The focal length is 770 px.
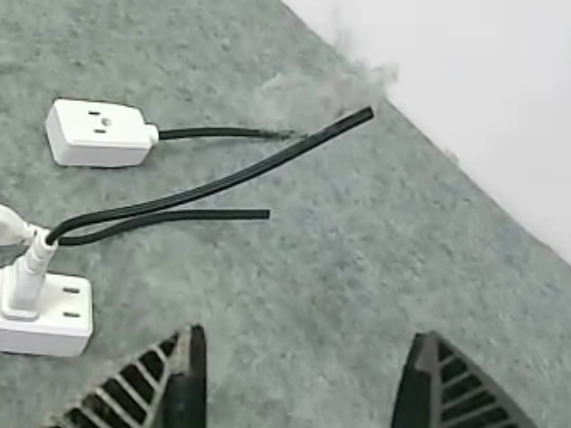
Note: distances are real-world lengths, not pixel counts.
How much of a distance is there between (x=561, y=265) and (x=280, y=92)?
24.6 centimetres

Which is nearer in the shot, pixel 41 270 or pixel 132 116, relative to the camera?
pixel 41 270

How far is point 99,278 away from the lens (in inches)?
13.91

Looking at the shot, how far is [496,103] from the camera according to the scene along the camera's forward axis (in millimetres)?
565

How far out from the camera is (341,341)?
0.409 m

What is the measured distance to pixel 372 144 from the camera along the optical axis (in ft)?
1.791

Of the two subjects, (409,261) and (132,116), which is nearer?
(132,116)

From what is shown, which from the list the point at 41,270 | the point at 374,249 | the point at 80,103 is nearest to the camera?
the point at 41,270

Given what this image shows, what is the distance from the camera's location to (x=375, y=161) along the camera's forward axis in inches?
21.09

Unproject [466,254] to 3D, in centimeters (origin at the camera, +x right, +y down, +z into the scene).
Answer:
(12.2, 2.8, 52.0)

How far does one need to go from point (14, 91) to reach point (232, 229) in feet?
0.445

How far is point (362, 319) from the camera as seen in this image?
0.428 metres

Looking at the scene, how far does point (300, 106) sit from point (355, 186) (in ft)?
0.235

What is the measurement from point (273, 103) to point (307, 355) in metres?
0.194

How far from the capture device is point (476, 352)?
1.515 feet

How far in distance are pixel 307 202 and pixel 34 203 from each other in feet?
0.557

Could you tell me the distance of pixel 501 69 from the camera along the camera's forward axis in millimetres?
553

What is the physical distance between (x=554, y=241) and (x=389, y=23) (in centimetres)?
20.6

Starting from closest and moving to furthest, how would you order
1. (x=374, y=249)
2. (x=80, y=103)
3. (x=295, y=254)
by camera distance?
(x=80, y=103) < (x=295, y=254) < (x=374, y=249)

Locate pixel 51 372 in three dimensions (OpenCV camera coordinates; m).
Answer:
(-0.096, 0.065, 0.314)

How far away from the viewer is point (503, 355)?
0.472m

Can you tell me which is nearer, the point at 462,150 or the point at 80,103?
the point at 80,103

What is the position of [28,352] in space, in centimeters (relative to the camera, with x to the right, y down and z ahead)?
(-10.5, 5.6, 31.2)
